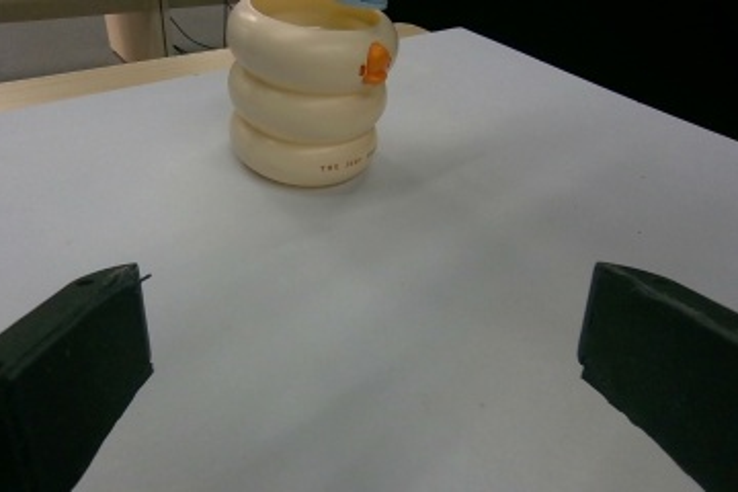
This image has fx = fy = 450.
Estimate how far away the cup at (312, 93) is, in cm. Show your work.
Physical span: about 9.6 cm
Opposite edges: (230, 93), (386, 93)
Apparent span = 386 - 230 = 156 px
Distance from the camera = focal length * physical span / apparent span = 450 * 9.6 / 156 = 27.7 cm
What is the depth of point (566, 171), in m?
0.360
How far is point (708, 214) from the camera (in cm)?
33.6
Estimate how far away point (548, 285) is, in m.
0.262
